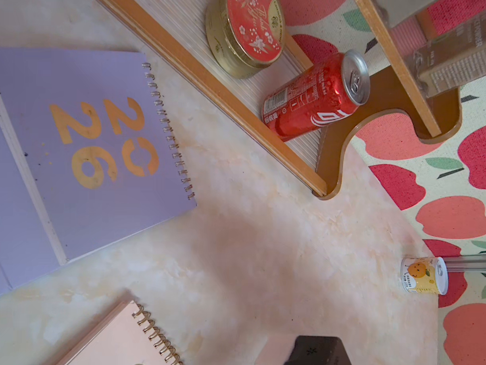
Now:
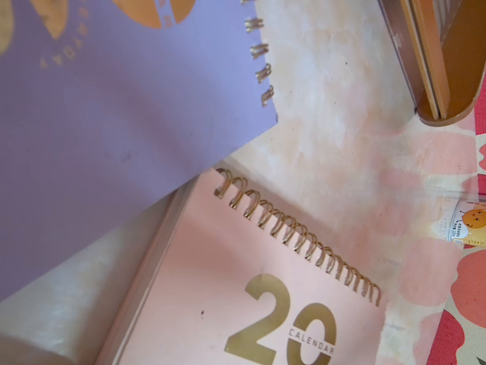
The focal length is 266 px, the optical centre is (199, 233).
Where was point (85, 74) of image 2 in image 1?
[117, 183]
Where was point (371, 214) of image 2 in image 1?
[291, 254]
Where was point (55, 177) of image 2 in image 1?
[107, 212]
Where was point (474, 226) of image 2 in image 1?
[418, 275]
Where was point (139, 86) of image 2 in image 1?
[134, 186]
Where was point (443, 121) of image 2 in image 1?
[327, 196]
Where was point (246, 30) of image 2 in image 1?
[176, 166]
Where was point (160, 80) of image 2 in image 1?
[141, 184]
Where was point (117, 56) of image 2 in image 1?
[127, 178]
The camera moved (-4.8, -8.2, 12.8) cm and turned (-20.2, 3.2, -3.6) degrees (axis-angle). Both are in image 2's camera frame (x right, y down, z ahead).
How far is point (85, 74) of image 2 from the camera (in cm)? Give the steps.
Same point in image 1: (117, 183)
Lens distortion: small, but non-square pixels can throw off triangulation
Estimated depth: about 6.9 cm
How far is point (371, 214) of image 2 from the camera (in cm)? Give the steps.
Same point in image 1: (291, 254)
Lens distortion: small
With the camera's turn undone = (291, 254) rotated by (20.2, -3.2, 3.6) degrees = (279, 164)
Disparity in x = 279 - 371 = -92 px
Pixels from centre = 279 - 199 = 80 px
Depth = (focal length * move right - pixels from centre * move ahead) / disparity = (266 * (-4.8) - 80 * 12.8) / (-92) = (-1276.8 - 1024) / (-92) = -2300.8 / (-92) = 25.0 cm
